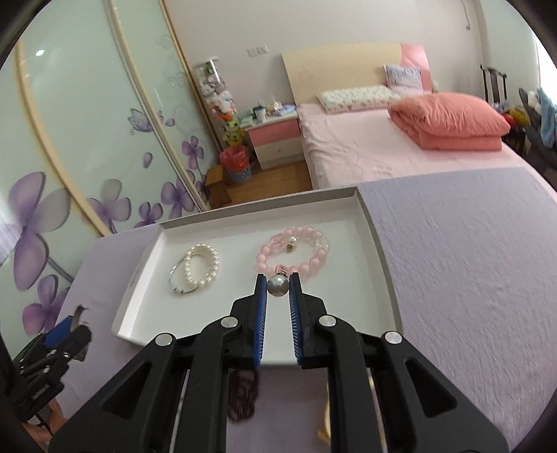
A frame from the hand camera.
(1) What's the depth of the point at (320, 216) in this frame? Roughly is fine. Reply in plain English.
Solution: Seen from the camera, the point at (320, 216) lies at a depth of 29 cm.
(2) What's the depth of the pink bed near (383, 150) in this frame? Roughly is fine. Reply in plain English.
Solution: Seen from the camera, the pink bed near (383, 150) lies at a depth of 94 cm.
(3) What's the depth of the tray near (354, 250) in this frame? Roughly is fine. Reply in plain English.
Solution: Seen from the camera, the tray near (354, 250) lies at a depth of 24 cm.
(4) What's the depth of the grey pearl pendant near (277, 285) in this frame? Roughly is fine. Reply in plain English.
Solution: Seen from the camera, the grey pearl pendant near (277, 285) lies at a depth of 12 cm.
(5) What's the depth of the point at (222, 150) in this frame? Roughly is fine. Reply in plain English.
Solution: Seen from the camera, the point at (222, 150) lies at a depth of 218 cm.
(6) What's the depth of the point at (139, 385) in this frame? Roughly is fine. Reply in plain English.
Solution: Seen from the camera, the point at (139, 385) lies at a depth of 4 cm.
